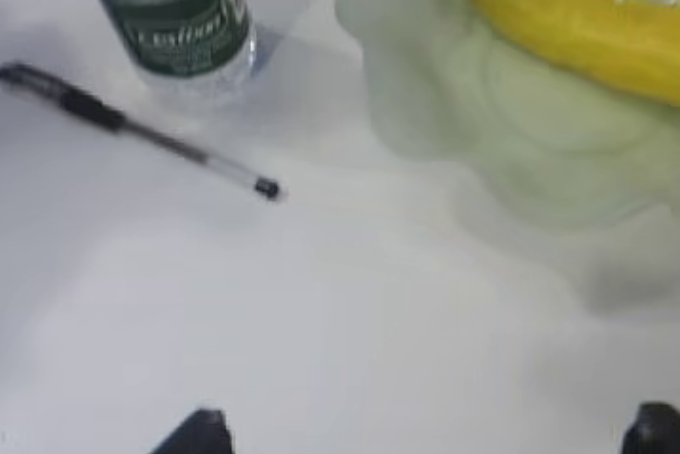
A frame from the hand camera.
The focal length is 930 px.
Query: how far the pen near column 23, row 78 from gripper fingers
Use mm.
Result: 395
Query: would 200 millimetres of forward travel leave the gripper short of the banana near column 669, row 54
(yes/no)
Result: yes
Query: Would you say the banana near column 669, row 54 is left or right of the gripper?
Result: right
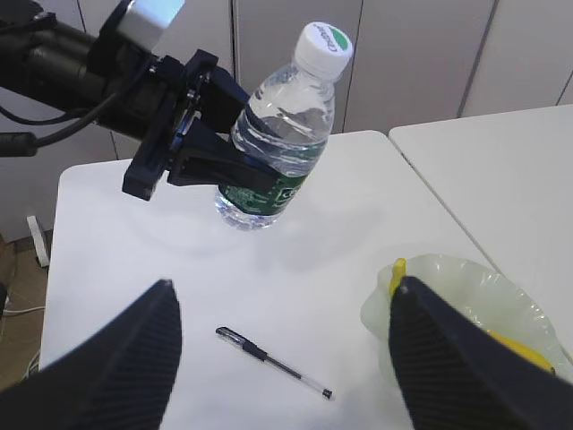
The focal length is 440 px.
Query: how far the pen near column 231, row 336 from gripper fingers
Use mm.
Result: 440
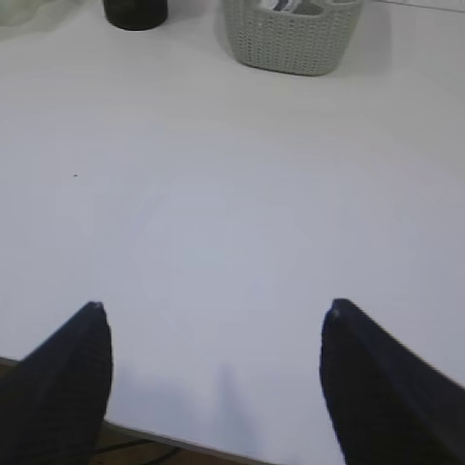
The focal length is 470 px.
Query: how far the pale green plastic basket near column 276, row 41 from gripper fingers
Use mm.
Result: 439
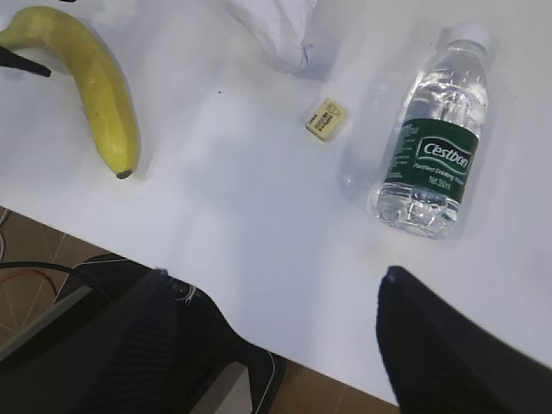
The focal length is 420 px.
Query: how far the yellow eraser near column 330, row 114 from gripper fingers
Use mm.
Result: 271
